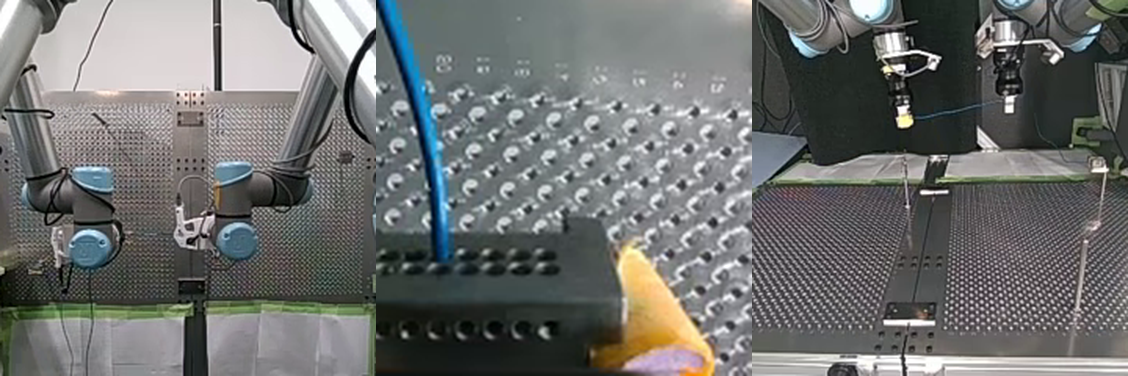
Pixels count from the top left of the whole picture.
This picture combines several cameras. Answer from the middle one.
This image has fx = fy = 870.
Prompt: Checking: how far is the spot at pixel x=536, y=70 from my camera right now?
Response: Looks like 44.1 cm.

Prompt: distance camera the spot at pixel x=481, y=4
Response: About 42.5 cm.

Prompt: The spot at pixel x=666, y=114: less than 23 cm from camera? Write 1 for yes and 0 for no.
Response: 0

Prompt: How far away from the viewer does the spot at pixel x=721, y=117 sit?
Response: 46.3 cm, roughly.

